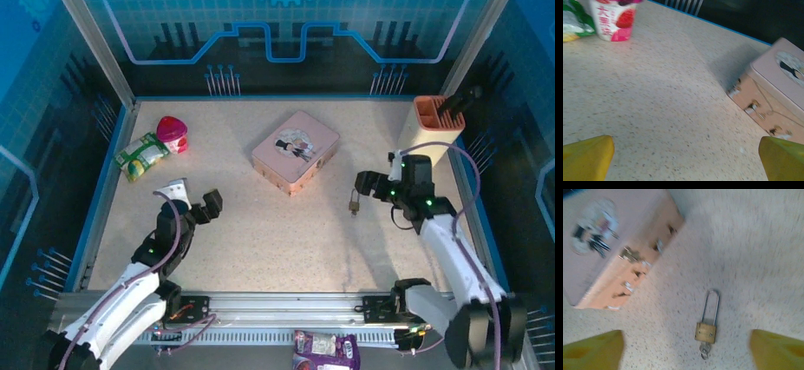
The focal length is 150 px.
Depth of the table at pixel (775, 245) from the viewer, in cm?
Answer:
22.2
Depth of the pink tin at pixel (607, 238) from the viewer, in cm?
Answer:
24.8
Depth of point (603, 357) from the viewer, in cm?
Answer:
7.1
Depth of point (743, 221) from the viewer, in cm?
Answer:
25.3
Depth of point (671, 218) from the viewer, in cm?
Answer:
26.7
